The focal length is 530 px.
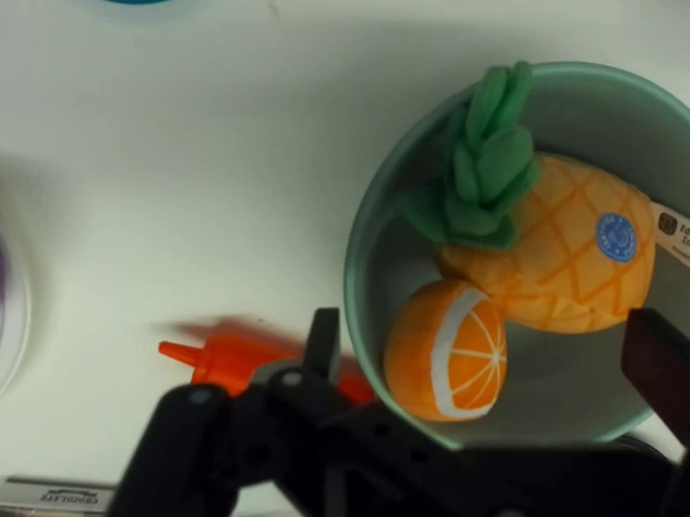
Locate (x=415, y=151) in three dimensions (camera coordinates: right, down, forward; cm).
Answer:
(2.6, -4.0, 19.7)

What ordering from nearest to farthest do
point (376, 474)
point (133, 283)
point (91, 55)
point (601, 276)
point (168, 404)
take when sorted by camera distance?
1. point (376, 474)
2. point (168, 404)
3. point (601, 276)
4. point (91, 55)
5. point (133, 283)

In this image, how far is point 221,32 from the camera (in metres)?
0.255

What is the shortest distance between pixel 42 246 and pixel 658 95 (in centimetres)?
28.6

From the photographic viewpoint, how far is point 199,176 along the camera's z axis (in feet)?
0.890

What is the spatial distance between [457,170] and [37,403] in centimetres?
25.9

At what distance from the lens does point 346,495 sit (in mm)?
99

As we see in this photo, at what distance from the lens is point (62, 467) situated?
1.002 feet

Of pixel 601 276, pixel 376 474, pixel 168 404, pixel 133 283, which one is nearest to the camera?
pixel 376 474

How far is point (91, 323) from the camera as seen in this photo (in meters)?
0.286

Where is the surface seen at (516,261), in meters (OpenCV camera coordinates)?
(0.068, 0.001, 0.204)

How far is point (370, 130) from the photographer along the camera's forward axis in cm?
27.2

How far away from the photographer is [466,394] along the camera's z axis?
0.629ft

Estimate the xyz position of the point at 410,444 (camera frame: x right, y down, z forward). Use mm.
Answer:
(11, 31, 87)

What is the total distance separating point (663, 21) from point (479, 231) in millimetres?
187

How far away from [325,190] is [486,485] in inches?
8.52

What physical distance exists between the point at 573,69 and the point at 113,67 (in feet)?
0.671

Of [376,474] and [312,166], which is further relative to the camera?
[312,166]

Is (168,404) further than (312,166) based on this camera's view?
No

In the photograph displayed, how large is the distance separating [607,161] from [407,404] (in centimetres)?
14.4

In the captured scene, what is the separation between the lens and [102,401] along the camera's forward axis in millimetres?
297

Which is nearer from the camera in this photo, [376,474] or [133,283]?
[376,474]

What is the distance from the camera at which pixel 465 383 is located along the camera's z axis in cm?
19.1
